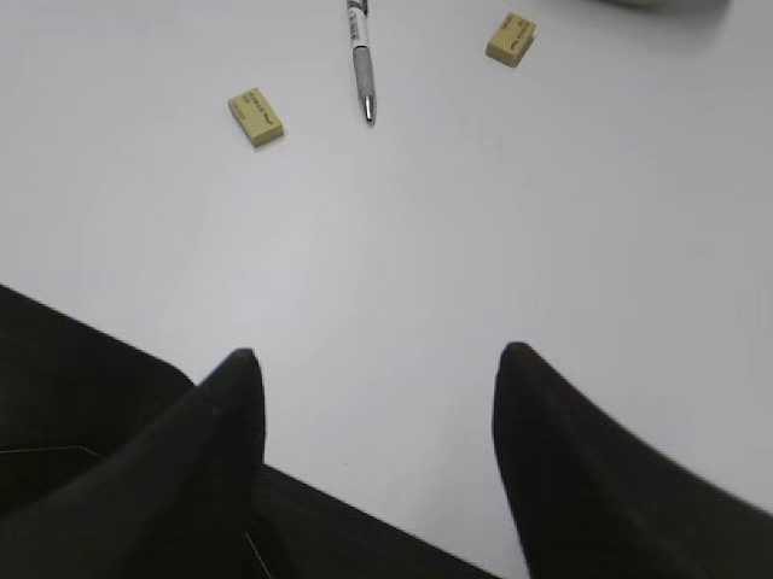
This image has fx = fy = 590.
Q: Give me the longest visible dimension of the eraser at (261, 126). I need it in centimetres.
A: 3.3 centimetres
